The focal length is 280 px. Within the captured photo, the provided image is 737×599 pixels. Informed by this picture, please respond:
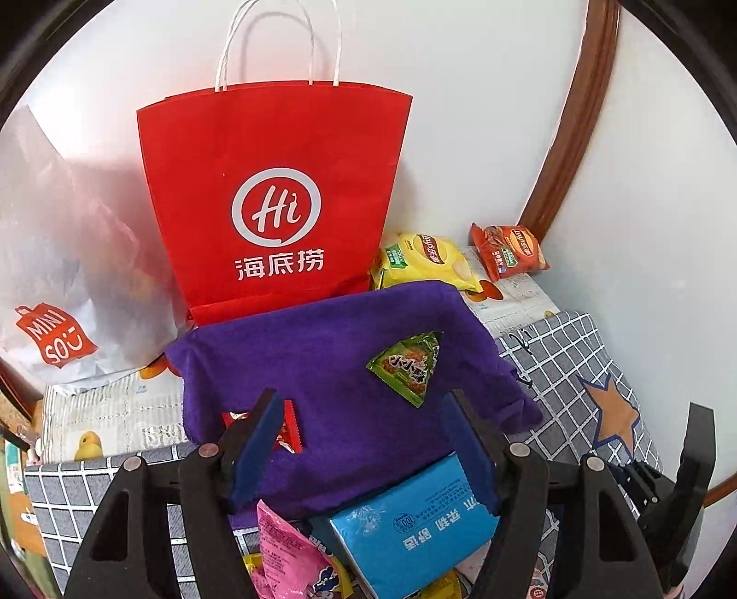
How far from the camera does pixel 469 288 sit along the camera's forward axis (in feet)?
1.412

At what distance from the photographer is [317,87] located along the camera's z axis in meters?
0.161

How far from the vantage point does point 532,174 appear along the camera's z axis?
486 mm

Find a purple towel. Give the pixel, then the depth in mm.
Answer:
(331, 359), 317 mm

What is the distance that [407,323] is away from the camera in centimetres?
36.8

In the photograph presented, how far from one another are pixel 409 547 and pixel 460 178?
513 mm

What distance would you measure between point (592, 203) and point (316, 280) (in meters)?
0.594

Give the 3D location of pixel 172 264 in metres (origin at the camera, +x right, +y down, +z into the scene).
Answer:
(-0.188, -0.055, 0.229)

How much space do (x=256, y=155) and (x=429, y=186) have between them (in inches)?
12.41

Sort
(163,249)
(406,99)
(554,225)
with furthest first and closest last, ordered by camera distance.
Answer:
(554,225) → (163,249) → (406,99)

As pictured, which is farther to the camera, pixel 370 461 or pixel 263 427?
pixel 370 461

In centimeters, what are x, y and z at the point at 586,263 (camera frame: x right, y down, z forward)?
(49.7, -12.7, 48.2)

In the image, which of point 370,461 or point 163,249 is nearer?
point 370,461

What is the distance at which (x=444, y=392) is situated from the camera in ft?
1.013

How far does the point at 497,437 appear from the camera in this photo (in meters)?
0.076

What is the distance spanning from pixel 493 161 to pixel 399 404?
452 mm

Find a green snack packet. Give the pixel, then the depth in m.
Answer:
(407, 366), 0.296 m

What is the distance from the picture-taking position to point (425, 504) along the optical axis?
0.587 ft

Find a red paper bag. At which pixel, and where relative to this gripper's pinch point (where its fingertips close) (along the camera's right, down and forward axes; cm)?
(277, 194), offset (-7.7, -14.6, 9.5)

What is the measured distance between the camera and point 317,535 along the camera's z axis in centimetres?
19.1
